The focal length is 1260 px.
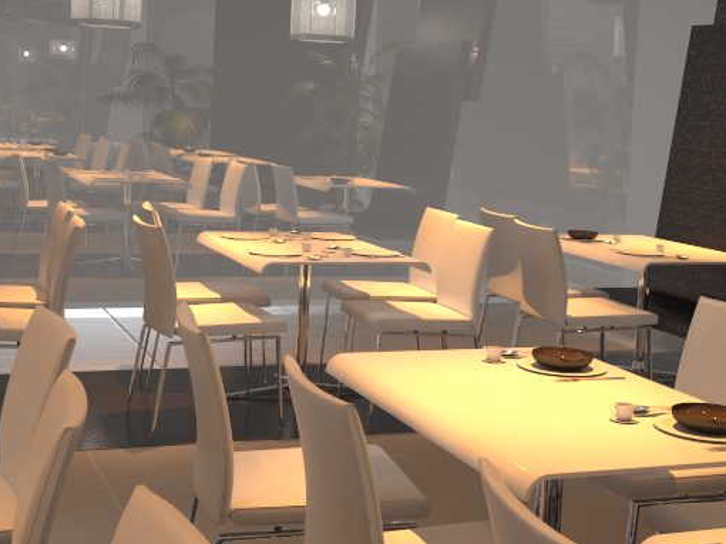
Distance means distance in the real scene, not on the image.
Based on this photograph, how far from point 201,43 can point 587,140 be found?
2931 mm

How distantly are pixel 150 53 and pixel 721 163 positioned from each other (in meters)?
3.54

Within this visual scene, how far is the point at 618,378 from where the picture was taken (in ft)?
11.0

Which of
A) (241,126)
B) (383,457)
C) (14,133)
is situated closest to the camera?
(383,457)

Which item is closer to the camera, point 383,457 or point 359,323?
point 383,457

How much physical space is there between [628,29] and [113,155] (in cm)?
385

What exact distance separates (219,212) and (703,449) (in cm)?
577

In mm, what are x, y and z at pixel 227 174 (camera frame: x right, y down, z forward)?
(-881, -635, 8147)

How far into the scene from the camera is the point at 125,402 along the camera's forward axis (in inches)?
229

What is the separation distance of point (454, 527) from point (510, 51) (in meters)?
6.29

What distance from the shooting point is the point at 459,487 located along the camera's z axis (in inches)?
188

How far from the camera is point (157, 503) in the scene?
5.70 feet

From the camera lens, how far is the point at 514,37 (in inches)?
345

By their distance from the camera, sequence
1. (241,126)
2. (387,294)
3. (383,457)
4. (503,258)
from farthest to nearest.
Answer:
1. (241,126)
2. (503,258)
3. (387,294)
4. (383,457)

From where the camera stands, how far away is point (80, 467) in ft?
15.8

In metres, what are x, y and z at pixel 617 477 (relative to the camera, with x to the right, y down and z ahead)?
(0.67, 0.54, 3.38)

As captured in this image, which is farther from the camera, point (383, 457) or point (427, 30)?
point (427, 30)

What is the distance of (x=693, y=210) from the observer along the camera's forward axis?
7.20 meters

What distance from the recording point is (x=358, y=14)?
8308mm

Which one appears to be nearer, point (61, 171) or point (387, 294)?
point (387, 294)

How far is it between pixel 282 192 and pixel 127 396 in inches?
105

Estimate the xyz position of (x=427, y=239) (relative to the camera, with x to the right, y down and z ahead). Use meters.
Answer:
(0.34, -0.17, 6.64)

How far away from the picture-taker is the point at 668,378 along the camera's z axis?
684 centimetres
